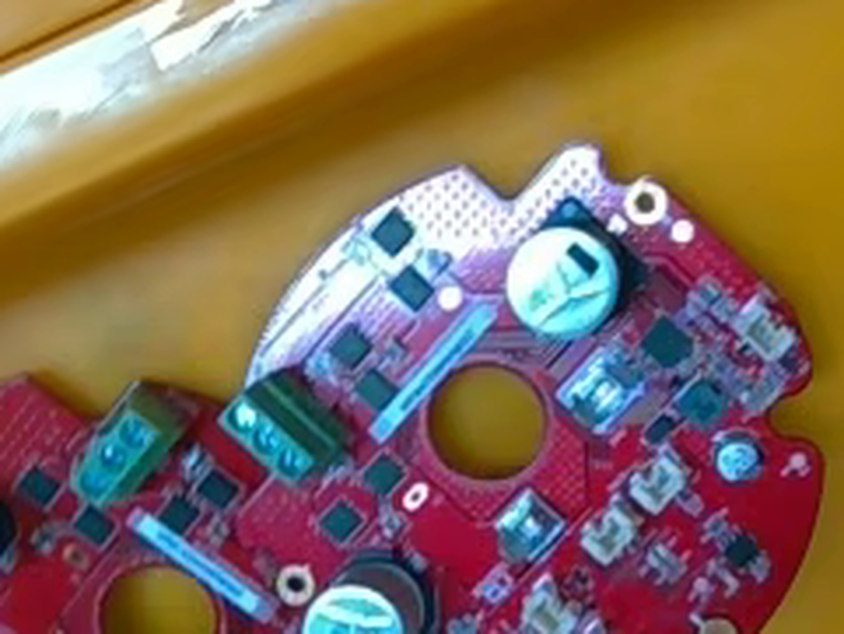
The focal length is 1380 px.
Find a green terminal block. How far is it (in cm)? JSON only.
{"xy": [278, 422], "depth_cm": 20.8}
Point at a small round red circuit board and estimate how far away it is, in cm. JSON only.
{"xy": [344, 579], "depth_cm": 21.8}
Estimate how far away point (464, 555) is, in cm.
22.4
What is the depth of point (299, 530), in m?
0.224
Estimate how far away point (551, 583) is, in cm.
22.2
